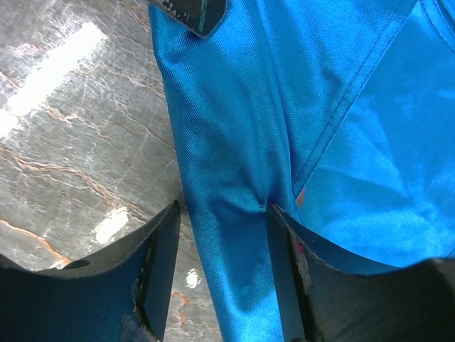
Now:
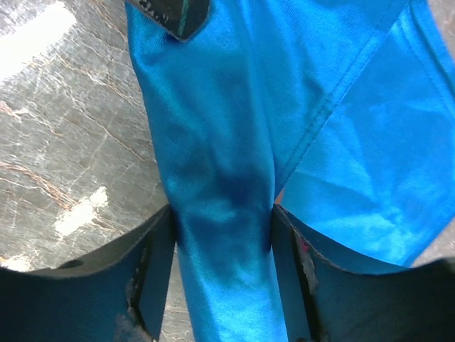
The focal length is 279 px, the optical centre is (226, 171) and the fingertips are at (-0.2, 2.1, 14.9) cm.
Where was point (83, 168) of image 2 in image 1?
[127, 167]
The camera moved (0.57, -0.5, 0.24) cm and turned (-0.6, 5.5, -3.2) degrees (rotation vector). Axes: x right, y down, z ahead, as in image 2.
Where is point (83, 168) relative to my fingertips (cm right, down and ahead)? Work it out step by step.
Match in image 1: (127, 167)
Lens distortion: small, but the shift is too small to rely on once the turn is undone
Estimated depth ≈ 13.3 cm
Right of the camera = (x - centre x) * depth / focal length = (83 - 226) * 13.3 / 279 = -6.8 cm
Down from the camera = (y - centre y) * depth / focal length = (168 - 171) * 13.3 / 279 = -0.1 cm
From the fingertips = (right, down, depth) - fingertips = (-6.8, -0.1, 13.3) - (-0.2, 2.1, 14.9) = (-6.6, -2.2, -1.6) cm
Between the fingers? no
